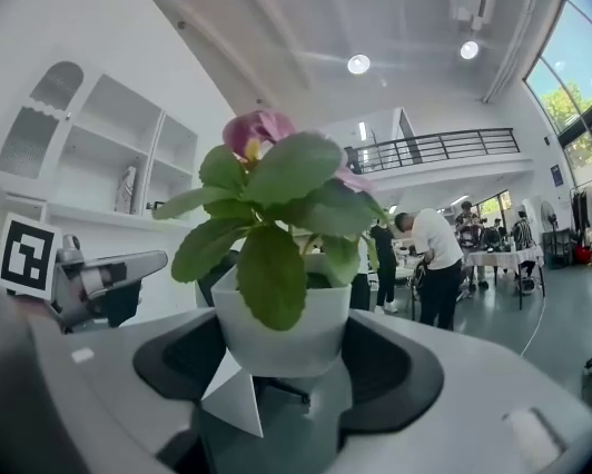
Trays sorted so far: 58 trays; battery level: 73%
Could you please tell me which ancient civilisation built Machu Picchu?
The Inca
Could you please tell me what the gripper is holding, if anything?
The gripper is holding a white pot with a leafy, flowering plant in it.
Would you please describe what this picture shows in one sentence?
A gripper holds a small white pot with a pink-flowered green plant in a bright, high-ceilinged room, with white shelves on the left and people around tables in the background.
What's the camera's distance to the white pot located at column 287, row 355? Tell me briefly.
0.091 meters or so.
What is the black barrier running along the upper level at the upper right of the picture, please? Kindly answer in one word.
Railing
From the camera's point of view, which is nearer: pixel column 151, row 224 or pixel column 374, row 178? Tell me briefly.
I'd say pixel column 151, row 224.
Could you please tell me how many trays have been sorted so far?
58 trays
